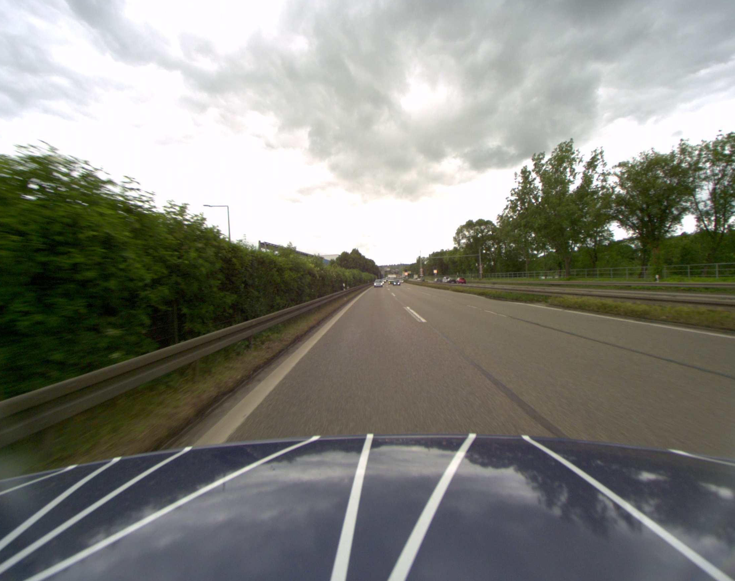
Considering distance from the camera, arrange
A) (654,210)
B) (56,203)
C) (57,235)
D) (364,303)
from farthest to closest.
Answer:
(654,210), (364,303), (56,203), (57,235)

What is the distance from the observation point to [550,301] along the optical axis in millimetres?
16506

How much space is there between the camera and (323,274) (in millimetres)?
17860

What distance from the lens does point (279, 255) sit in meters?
11.8

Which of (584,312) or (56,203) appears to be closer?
(56,203)

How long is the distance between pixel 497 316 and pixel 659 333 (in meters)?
5.12

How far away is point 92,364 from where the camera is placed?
3431 mm

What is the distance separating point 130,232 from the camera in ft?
14.5

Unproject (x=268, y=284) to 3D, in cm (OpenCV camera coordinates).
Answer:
(-320, -20, 981)

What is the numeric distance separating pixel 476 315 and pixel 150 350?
456 inches

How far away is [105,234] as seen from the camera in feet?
11.4

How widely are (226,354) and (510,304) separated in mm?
17063

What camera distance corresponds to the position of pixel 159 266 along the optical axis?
4684 mm

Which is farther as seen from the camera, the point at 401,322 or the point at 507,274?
the point at 507,274

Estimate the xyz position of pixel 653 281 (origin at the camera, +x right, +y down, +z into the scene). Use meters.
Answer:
(24.95, -0.81, 26.13)

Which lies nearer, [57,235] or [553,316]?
[57,235]

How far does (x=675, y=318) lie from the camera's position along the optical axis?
9185mm

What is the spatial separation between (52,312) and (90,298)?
305 millimetres

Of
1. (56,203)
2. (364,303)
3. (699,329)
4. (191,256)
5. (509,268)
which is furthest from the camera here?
(509,268)

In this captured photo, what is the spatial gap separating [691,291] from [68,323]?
1221 inches

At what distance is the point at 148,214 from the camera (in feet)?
17.5

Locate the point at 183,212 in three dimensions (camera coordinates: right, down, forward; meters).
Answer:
(-3.14, -1.34, 5.19)

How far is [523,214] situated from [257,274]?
3906 cm
